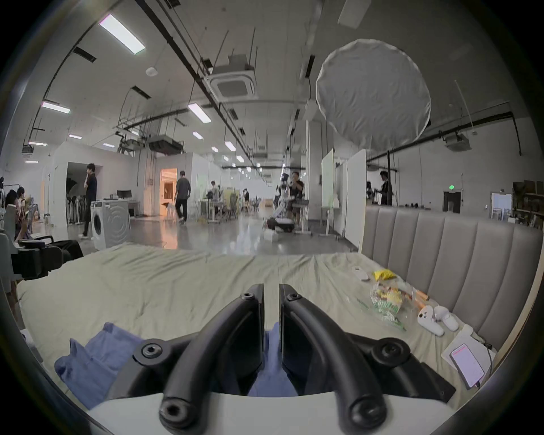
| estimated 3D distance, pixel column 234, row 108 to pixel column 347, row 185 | 592 centimetres. |
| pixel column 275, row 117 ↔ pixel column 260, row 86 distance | 191 centimetres. |
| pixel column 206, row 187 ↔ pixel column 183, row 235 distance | 427 centimetres. |
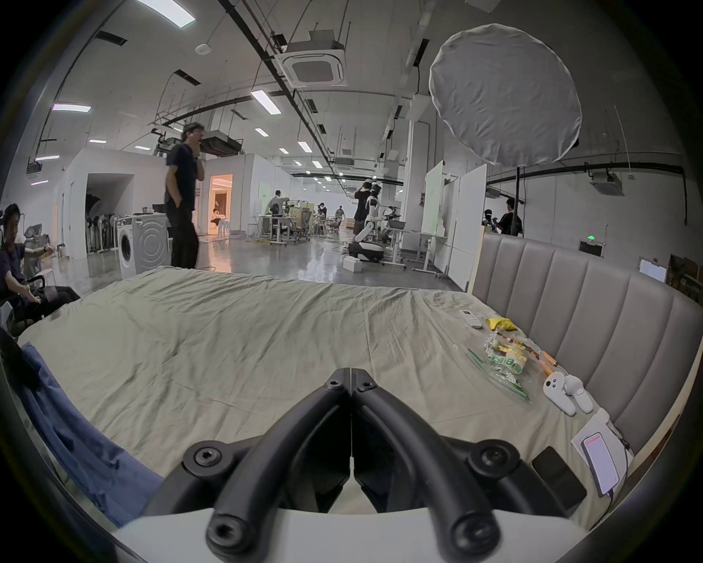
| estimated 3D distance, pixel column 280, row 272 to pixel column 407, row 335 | 271 centimetres. |
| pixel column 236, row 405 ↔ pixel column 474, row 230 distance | 297 centimetres. |
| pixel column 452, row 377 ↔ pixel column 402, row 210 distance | 578 centimetres. |
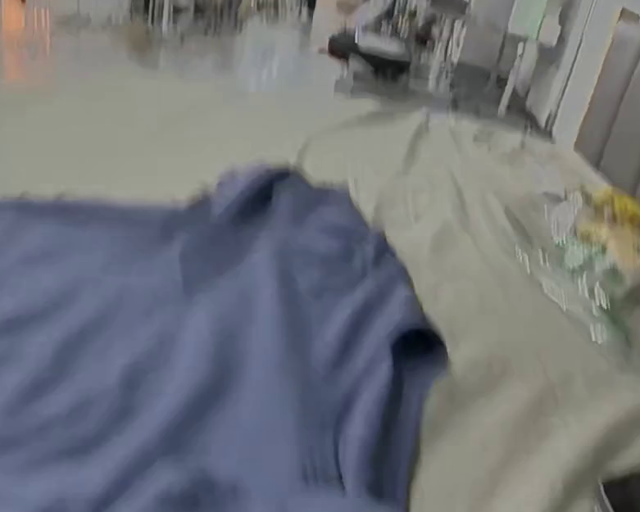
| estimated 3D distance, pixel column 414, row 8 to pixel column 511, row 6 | 88 centimetres. |
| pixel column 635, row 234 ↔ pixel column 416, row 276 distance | 28 centimetres. |
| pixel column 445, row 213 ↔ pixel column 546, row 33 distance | 349 centimetres. |
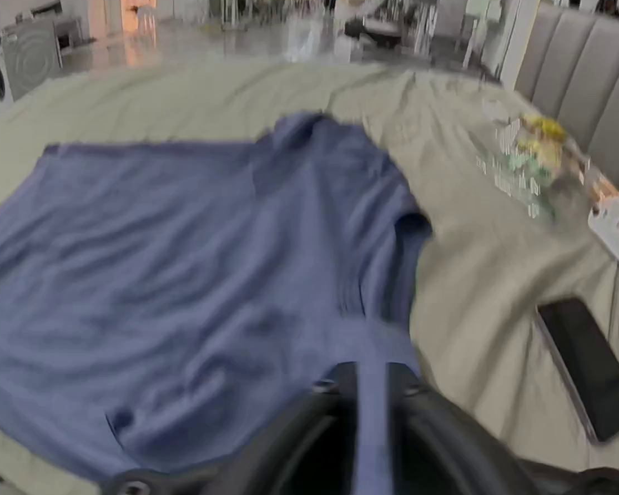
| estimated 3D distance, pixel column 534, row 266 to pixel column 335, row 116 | 45 centimetres. |
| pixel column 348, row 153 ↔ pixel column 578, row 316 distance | 38 centimetres. |
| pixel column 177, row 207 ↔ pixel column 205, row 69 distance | 77 centimetres. |
